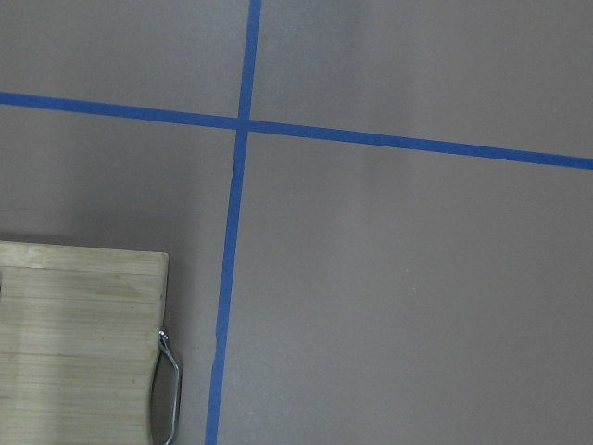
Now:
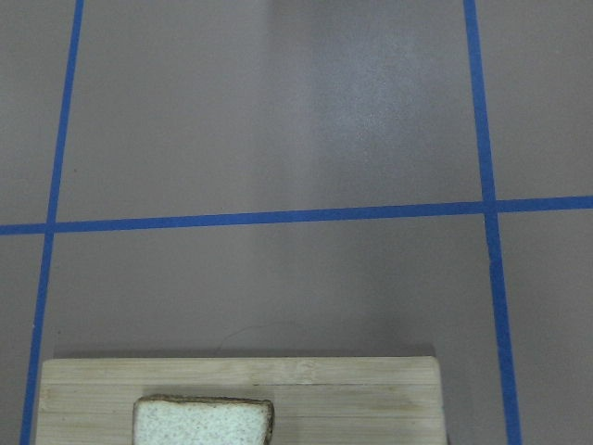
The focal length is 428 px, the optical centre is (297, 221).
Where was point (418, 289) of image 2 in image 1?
[164, 192]
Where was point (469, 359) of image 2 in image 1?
[198, 257]
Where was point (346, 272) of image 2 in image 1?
[96, 167]
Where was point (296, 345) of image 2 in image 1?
[36, 231]
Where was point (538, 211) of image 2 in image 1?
[283, 136]
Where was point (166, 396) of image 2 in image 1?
out of view
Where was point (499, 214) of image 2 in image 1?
[249, 133]
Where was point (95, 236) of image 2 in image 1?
out of view
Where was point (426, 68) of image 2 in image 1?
out of view
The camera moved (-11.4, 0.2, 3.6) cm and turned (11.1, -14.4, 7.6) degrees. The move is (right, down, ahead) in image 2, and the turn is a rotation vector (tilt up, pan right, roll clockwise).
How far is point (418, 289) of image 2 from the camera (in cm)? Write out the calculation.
In image 1: (164, 192)
Lens distortion: small
Without the rotation = (164, 192) rotated by (-11.1, 14.4, -7.6) degrees = (278, 285)
Disparity in x = 278 − 418 = -140 px
Pixels from centre = 278 − 297 = -19 px
Depth = (focal length × move right − pixels from centre × move ahead) / disparity = (428 × (-11.4) − (-19) × 3.6) / (-140) = (-4879.2 − (-68.4)) / (-140) = -4810.8 / (-140) = 34.4 cm
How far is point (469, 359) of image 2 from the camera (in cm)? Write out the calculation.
In image 1: (198, 257)
Lens distortion: small
Without the rotation = (198, 257) rotated by (-11.1, 14.4, -7.6) degrees = (317, 347)
Disparity in x = 317 − 469 = -152 px
Pixels from centre = 317 − 297 = 20 px
Depth = (focal length × move right − pixels from centre × move ahead) / disparity = (428 × (-11.4) − 20 × 3.6) / (-152) = (-4879.2 − 72) / (-152) = -4951.2 / (-152) = 32.6 cm
